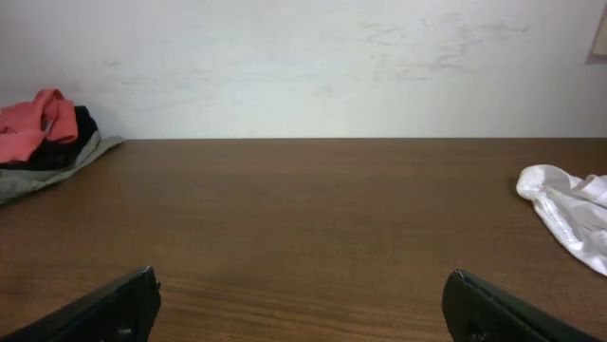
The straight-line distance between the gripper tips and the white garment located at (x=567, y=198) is 16.4 inches.
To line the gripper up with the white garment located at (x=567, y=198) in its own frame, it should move 12.5 inches to the right and 4.3 inches down.
